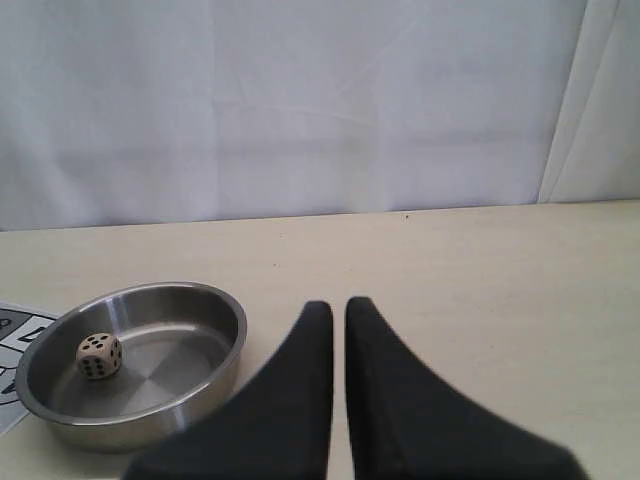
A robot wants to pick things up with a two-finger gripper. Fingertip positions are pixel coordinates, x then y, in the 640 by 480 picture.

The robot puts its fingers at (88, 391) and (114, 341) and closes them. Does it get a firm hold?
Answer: Yes

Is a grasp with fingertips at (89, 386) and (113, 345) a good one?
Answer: Yes

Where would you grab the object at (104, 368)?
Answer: [[73, 367], [131, 361]]

